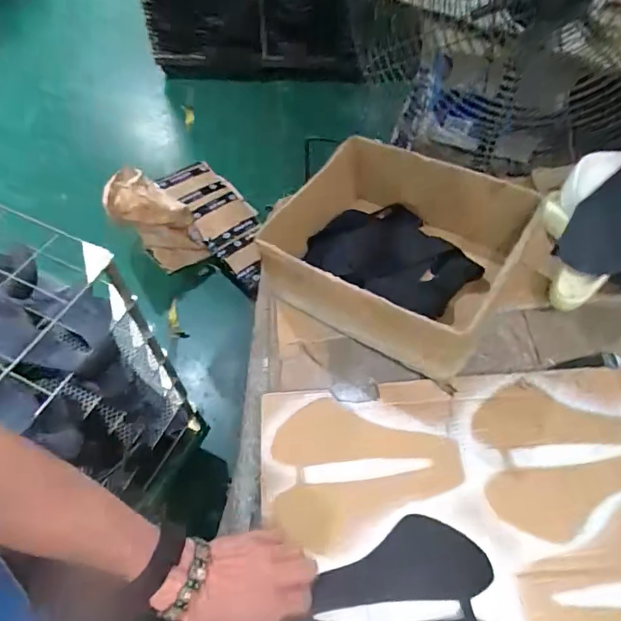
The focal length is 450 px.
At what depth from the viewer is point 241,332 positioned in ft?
5.429

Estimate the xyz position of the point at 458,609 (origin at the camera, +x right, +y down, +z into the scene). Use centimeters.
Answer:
(16.7, 33.6, 50.4)

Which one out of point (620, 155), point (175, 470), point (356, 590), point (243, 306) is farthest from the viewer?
point (243, 306)

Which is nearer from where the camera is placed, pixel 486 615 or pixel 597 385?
pixel 486 615

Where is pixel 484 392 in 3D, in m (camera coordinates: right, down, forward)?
(0.243, 0.114, 0.628)

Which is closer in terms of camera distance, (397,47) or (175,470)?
(397,47)

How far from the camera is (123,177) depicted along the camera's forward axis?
1711mm

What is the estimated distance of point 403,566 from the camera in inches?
20.93

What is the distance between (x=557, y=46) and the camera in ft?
2.800

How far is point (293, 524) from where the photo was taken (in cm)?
56.1

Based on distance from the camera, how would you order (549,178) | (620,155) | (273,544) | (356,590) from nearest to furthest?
1. (273,544)
2. (356,590)
3. (620,155)
4. (549,178)

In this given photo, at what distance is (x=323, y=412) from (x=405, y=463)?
12.8cm

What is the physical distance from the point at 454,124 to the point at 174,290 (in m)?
1.201

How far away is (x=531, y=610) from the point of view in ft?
1.644

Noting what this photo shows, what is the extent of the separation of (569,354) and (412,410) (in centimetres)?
27.2

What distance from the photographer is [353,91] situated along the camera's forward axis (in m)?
2.403

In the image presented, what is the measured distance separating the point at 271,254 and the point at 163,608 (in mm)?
433

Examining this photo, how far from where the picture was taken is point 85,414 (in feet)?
2.531

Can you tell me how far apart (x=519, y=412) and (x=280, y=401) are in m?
0.326

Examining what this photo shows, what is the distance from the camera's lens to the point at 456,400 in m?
0.627

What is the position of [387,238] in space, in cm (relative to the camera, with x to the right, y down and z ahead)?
(12.7, -11.8, 74.2)

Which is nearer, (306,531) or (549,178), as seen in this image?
(306,531)

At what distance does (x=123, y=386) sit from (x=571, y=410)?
707mm
